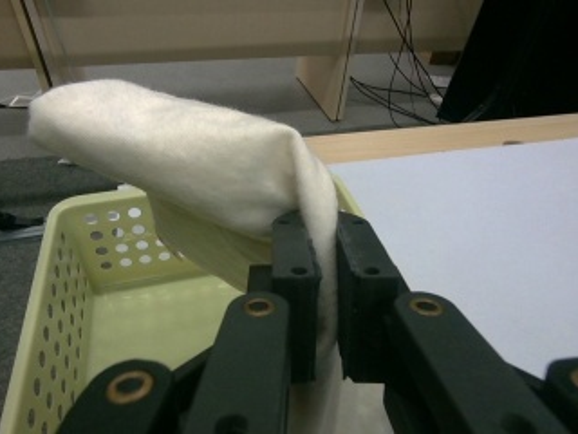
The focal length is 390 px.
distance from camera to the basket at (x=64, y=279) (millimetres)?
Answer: Roughly 251 mm.
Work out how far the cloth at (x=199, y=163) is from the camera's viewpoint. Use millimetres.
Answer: Roughly 112 mm.
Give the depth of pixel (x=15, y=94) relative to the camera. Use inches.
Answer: Roughly 76.1 in.
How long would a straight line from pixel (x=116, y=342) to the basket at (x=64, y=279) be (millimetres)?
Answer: Roughly 62 mm.
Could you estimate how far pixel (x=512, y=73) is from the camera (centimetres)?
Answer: Roughly 139.7 cm.
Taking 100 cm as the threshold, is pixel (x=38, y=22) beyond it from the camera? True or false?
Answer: True.
